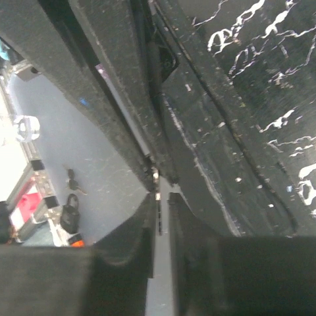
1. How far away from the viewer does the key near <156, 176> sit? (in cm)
12.5 centimetres
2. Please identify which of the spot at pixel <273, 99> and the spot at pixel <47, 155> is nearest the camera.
The spot at pixel <273, 99>
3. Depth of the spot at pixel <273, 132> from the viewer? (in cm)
33.6 centimetres
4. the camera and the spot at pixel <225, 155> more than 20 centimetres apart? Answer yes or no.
Yes
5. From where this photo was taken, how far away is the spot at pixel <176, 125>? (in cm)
43.5 centimetres
